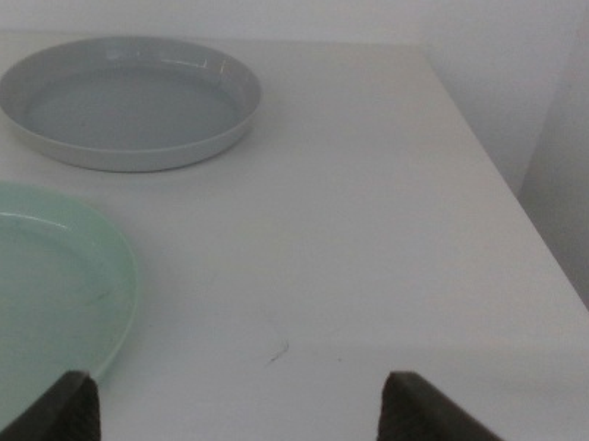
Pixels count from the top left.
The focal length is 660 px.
Is more or less of the grey bowl seen at (131,100) found on the photo's left half than on its right half? -> more
Which side of the grey bowl seen at (131,100) would you tap to send it toward the middle of the picture, left or right? -> left
